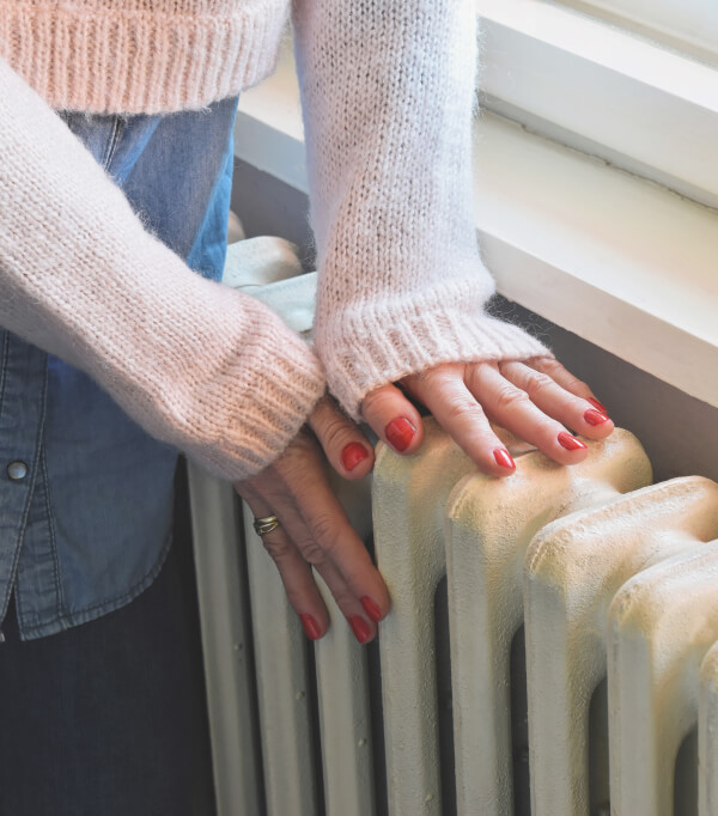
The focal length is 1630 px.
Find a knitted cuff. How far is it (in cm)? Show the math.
Position in the image: (412, 348)
Edge pixels: (323, 363), (539, 341)
Size in the image = √((539 - 323)² + (363 - 341)²) = 217 px
Real size ≈ 10.5 cm
Distance = focal length · real size / size in the image = 1630 · 10.5 / 217 = 78.9 cm
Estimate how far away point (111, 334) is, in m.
0.768
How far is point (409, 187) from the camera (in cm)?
81.6
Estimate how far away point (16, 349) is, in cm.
83.1
